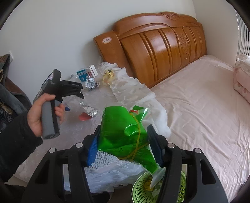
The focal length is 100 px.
Tell me the distance from the viewpoint to the wooden headboard at 156,47. Roughly is fine. Don't use digits. fifty-nine centimetres
Would you say the pink bed at 203,101 is behind the crumpled green plastic bag at 118,129, depth-wise, from the camera's view? Reply YES or NO. YES
distance from camera to point 198,88? Roughly is fine. Don't use digits. sixty centimetres
Let me know the depth of point 105,40. Roughly is fine. Don't use digits. forty-eight centimetres
Distance of point 138,31 from the lens? Roughly is fine. Don't use digits. fifty-two centimetres
How far does the camera sit from point 51,64? Roughly is fine. Don't use digits. forty-eight centimetres
Give me the depth of point 98,41. Roughly is fine. Don't use digits. forty-seven centimetres
